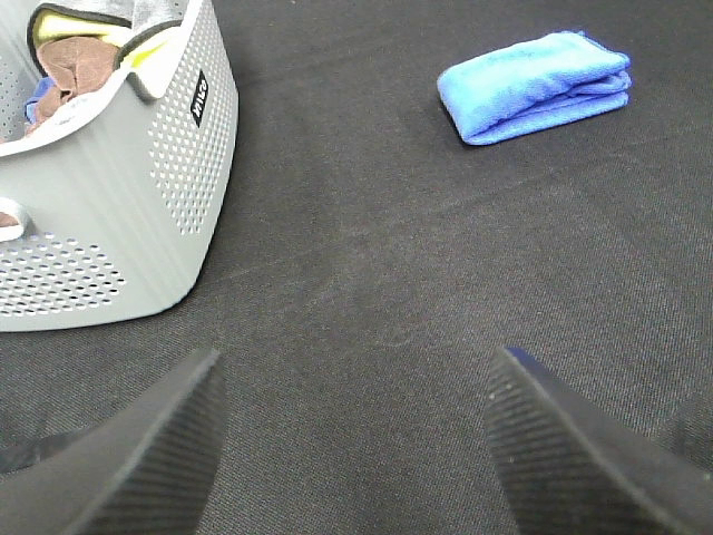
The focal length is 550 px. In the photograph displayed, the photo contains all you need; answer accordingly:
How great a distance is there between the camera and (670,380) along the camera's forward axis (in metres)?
0.369

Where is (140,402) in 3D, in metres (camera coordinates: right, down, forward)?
(-0.035, 0.027, 0.092)

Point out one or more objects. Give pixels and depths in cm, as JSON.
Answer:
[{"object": "basket", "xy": [144, 212], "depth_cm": 38.7}, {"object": "towel", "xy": [536, 86], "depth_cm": 51.2}]

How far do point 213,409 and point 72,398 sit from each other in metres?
0.367

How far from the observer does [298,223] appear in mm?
508

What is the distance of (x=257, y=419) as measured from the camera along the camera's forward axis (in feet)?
1.272

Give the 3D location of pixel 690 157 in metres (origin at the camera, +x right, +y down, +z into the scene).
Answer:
(0.302, -0.077, 0.499)

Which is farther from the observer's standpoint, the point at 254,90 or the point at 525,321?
the point at 254,90

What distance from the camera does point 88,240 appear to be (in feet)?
1.229

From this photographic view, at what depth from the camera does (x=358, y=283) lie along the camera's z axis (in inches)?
17.87

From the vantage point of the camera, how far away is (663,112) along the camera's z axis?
544mm

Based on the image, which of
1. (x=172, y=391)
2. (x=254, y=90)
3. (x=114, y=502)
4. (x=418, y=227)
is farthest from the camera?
(x=254, y=90)

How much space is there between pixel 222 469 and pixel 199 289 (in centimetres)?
15.8

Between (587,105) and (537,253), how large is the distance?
7.43 inches

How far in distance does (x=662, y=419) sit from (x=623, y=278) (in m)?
0.112

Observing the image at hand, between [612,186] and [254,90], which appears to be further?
[254,90]

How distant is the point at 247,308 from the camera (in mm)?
452

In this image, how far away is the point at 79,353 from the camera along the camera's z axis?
1.455 feet
